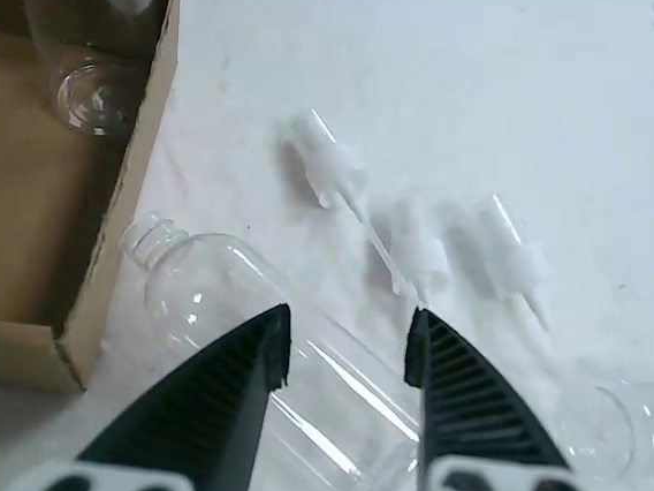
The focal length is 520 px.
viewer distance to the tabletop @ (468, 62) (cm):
28.2
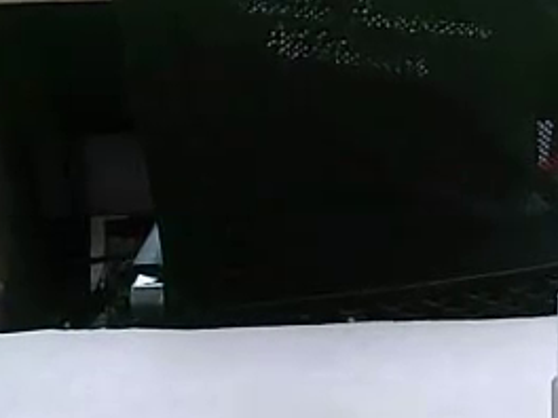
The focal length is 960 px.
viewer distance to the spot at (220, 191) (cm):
64.2
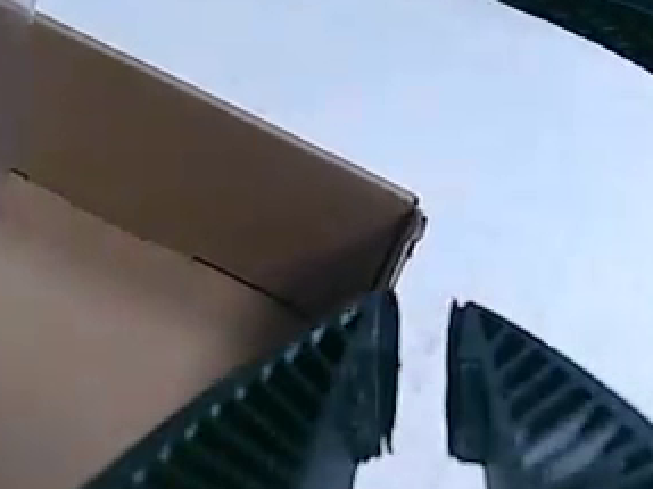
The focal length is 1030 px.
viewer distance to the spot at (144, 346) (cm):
26.8
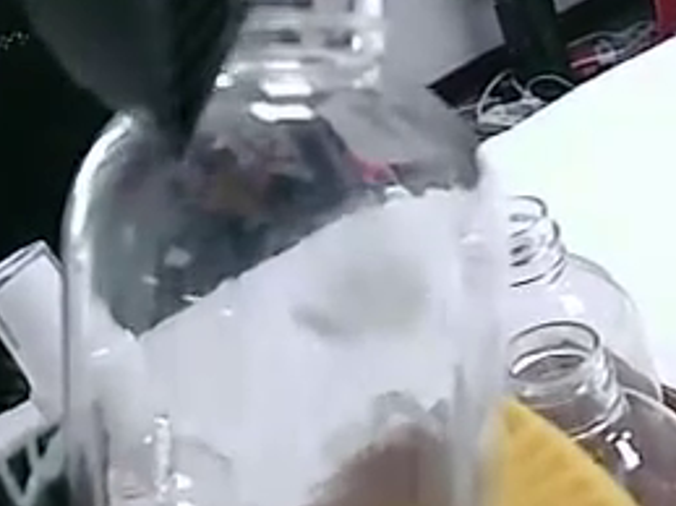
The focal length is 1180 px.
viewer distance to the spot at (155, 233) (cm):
10.0
